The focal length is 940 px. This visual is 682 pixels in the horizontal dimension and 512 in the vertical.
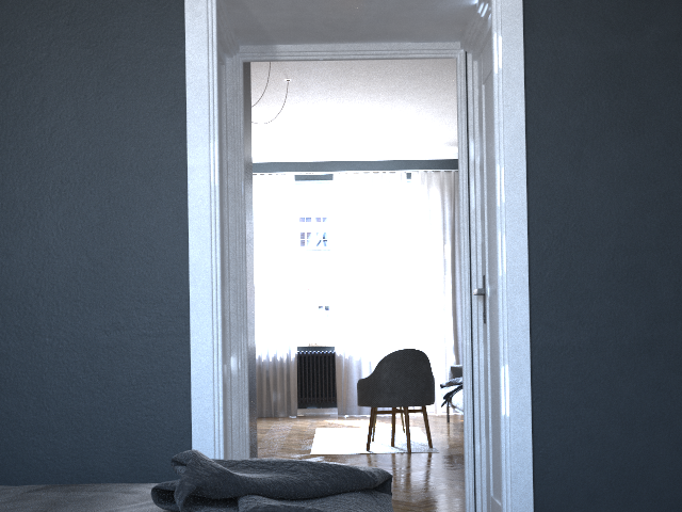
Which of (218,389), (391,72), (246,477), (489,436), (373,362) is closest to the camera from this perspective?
(246,477)

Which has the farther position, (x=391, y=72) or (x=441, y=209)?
(x=441, y=209)

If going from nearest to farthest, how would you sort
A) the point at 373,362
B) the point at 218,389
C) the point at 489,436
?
the point at 218,389
the point at 489,436
the point at 373,362

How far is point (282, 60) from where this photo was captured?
4.34 meters

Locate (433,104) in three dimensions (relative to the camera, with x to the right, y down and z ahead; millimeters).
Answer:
(836, -1370, 8673)

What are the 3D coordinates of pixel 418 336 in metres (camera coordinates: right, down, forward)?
(0.88, 0.92, 10.74)

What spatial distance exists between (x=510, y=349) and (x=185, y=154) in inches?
51.9

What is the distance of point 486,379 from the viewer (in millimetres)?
4050

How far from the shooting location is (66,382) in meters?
3.27

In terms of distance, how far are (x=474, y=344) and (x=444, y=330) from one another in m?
6.59

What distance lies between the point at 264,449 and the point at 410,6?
15.3 feet

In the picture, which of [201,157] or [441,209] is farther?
[441,209]

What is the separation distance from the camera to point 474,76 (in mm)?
4235

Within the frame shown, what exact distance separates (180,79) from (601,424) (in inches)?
74.8

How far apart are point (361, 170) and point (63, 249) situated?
7.93 metres

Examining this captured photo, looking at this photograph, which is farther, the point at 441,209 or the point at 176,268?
the point at 441,209

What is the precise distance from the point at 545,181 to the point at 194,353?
136 cm

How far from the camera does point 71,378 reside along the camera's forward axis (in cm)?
327

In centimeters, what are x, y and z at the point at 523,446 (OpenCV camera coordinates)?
(63, 66, 323)

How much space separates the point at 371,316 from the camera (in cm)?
1072

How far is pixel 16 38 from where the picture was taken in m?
3.37

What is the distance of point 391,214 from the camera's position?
10.8 m

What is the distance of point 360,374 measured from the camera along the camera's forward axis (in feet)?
35.1
